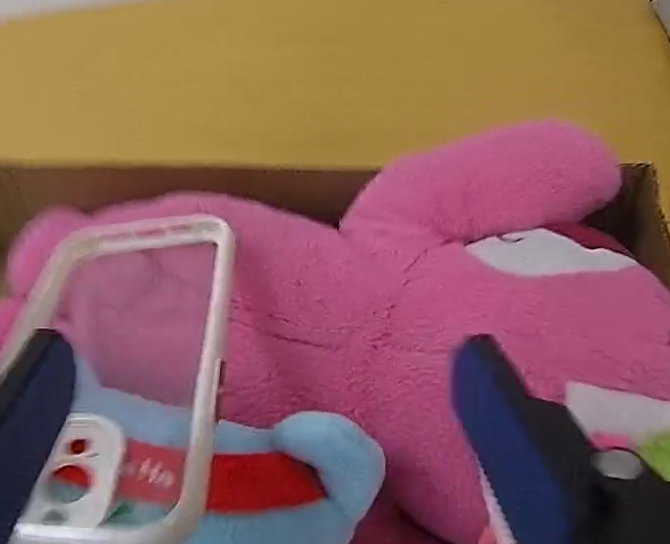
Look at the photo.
distance camera the spot at pixel (x=89, y=158)
In cm, please. Roughly is fine. Say it as you would aloud.

forty-nine centimetres

i need the depth for the spot at pixel (x=540, y=278)
In cm, please. Roughly is fine. Say it as you would aloud.

twenty-two centimetres

distance from camera to the spot at pixel (x=457, y=510), in cm? Roughly is fine. Say it as you would aloud.

twenty-one centimetres

